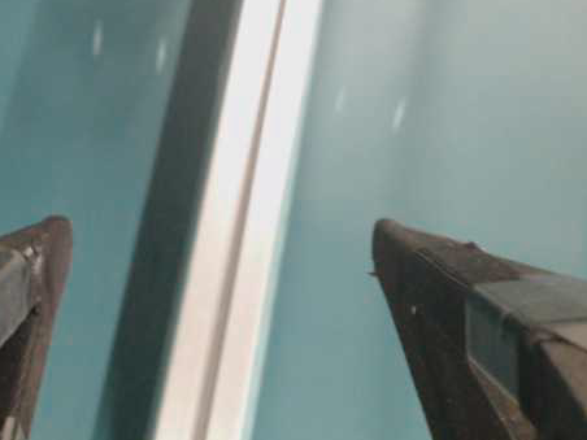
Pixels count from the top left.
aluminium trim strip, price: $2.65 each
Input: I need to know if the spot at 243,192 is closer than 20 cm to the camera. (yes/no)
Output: no
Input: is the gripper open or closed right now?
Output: the gripper is open, with a wide gap between its fingers.
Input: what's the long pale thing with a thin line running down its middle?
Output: it looks like a pale metal rail or strip.
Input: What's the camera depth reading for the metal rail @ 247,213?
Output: 35.0 cm
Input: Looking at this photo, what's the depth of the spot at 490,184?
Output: 38.5 cm
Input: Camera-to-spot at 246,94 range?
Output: 36.3 cm
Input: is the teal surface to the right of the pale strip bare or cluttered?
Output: bare, just some light reflections
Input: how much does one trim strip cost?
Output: one trim strip costs $2.65.
